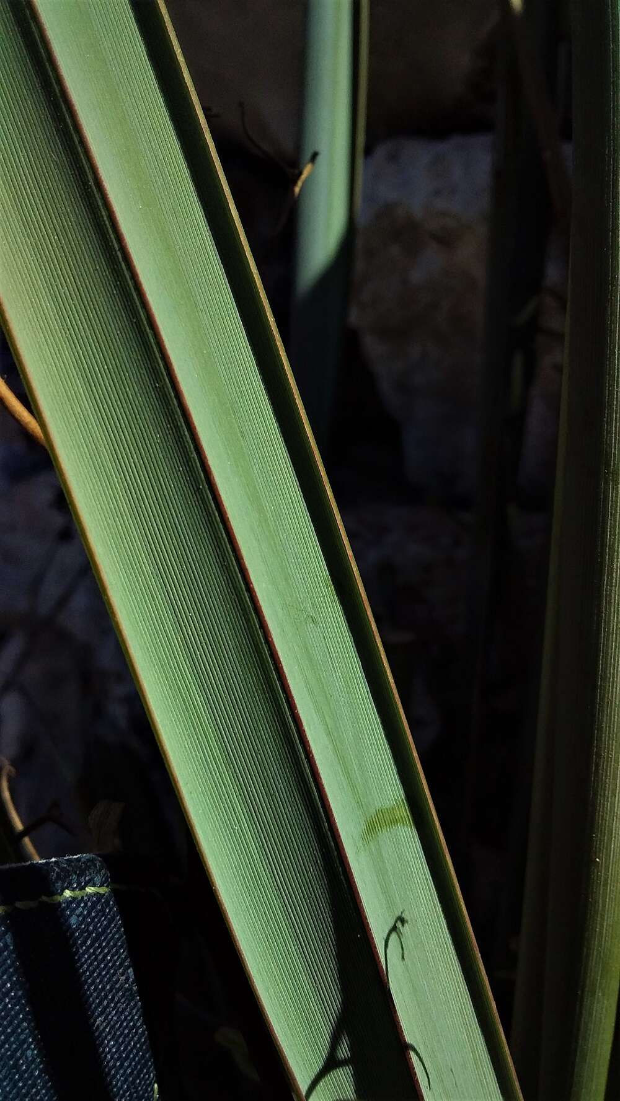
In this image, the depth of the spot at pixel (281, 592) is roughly 30.9cm.
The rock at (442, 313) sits 63.7cm from the camera.
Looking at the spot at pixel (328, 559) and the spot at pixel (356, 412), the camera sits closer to the spot at pixel (328, 559).
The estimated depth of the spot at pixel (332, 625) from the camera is 31.4cm.
